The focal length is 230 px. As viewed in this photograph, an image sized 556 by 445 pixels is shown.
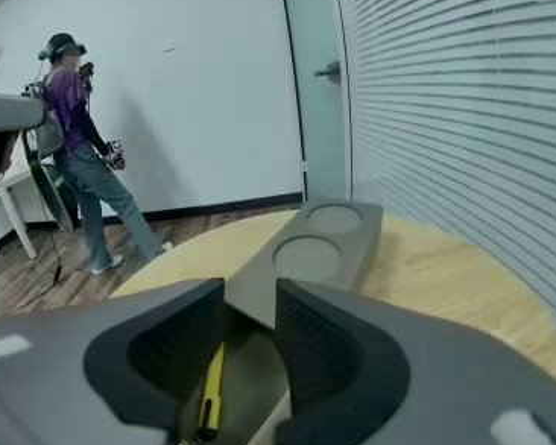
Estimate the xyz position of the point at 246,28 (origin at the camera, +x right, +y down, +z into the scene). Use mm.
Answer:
(-190, -1343, 1218)

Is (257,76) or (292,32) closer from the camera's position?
(292,32)

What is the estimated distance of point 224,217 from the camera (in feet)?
6.328

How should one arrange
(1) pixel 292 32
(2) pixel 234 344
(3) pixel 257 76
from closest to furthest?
(2) pixel 234 344 → (1) pixel 292 32 → (3) pixel 257 76

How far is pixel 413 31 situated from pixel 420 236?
427mm

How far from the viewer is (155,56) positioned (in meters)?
1.251

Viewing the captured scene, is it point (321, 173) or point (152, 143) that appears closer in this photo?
point (321, 173)

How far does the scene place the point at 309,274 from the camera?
25.5cm

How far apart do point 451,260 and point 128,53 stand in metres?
2.108

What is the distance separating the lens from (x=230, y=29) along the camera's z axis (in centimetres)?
121.3

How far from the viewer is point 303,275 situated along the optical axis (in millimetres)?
253

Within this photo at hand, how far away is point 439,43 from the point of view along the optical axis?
0.311 m

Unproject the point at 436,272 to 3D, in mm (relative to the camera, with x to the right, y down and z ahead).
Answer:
(228, 81, 309)

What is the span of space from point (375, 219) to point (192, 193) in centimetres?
180.0

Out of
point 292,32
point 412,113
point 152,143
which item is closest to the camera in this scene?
point 412,113

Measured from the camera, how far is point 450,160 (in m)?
0.403

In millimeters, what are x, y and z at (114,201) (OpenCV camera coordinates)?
(-927, -84, 1118)

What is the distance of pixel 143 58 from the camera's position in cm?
124.2

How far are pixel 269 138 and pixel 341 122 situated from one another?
887 mm

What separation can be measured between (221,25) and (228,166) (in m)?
1.096

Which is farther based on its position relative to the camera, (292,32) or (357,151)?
(292,32)

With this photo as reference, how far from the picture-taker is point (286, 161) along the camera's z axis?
5.901 ft

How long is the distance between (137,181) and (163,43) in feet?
3.893
